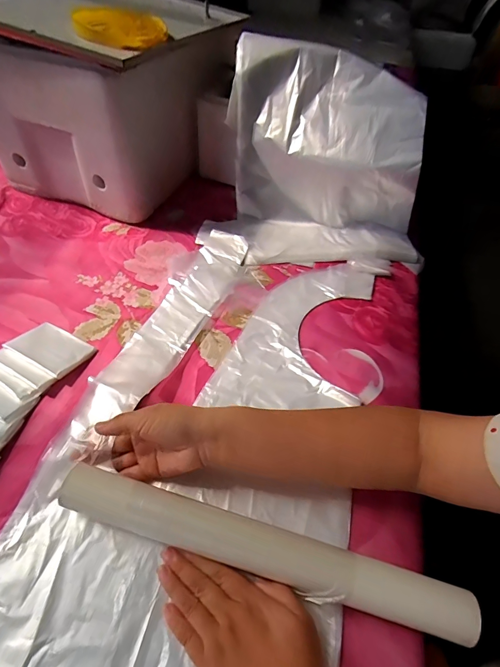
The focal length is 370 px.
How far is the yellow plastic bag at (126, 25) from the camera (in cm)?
51.4
